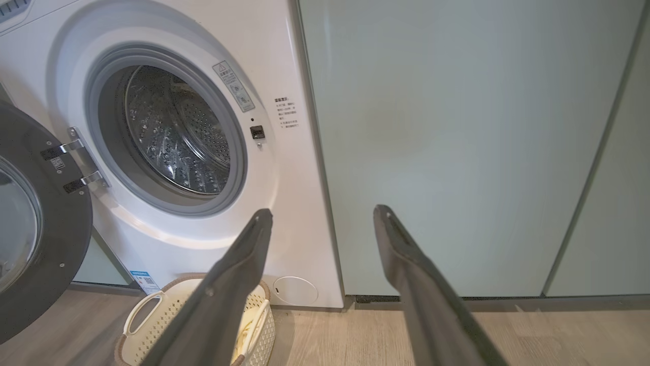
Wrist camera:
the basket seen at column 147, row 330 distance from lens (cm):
53.1
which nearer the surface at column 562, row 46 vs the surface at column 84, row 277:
surface at column 562, row 46
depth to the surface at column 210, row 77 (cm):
38.2
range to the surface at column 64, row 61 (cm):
40.2
